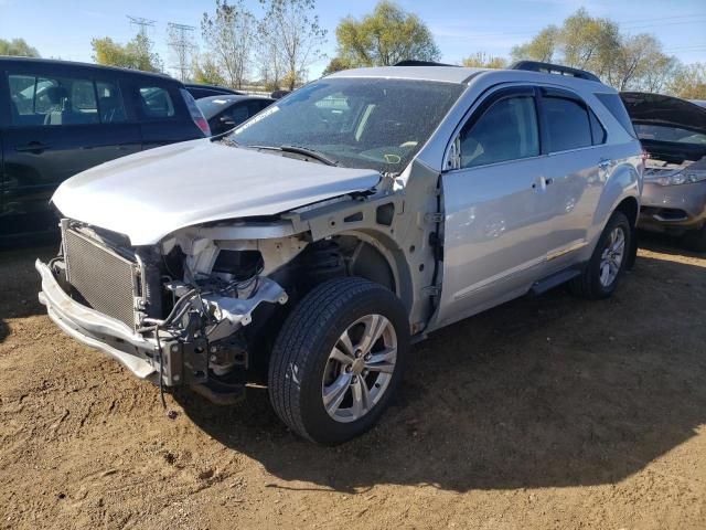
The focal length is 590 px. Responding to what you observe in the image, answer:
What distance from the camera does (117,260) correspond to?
279 cm

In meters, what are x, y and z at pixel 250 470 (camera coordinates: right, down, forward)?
(-0.49, 0.98, 2.80)

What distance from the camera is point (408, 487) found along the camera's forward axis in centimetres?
276

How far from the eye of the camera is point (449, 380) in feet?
12.4

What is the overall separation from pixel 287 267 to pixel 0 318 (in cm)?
263

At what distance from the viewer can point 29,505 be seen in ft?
8.23

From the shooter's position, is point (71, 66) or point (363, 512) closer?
point (363, 512)

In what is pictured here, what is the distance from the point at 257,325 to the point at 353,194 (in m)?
0.79

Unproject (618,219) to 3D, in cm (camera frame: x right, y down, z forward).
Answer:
(237, -41, 524)

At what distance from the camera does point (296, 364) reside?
8.70 feet

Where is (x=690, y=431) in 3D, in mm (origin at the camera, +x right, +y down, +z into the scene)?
(1955, 963, 3400)

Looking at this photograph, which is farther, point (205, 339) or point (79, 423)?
point (79, 423)

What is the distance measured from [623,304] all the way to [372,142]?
326cm

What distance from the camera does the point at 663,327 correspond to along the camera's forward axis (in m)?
4.95

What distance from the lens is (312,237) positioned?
2.67 m

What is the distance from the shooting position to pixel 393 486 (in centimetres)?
276

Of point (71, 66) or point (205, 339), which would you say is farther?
point (71, 66)

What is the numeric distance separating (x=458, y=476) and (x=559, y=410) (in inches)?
38.7

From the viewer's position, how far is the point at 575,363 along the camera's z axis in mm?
4129

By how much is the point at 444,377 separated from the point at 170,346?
1.98 meters

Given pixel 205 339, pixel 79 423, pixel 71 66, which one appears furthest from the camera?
pixel 71 66

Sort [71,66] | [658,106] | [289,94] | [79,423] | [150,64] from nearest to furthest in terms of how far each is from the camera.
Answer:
[79,423] → [289,94] → [71,66] → [658,106] → [150,64]

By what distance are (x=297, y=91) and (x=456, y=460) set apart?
2.93 m
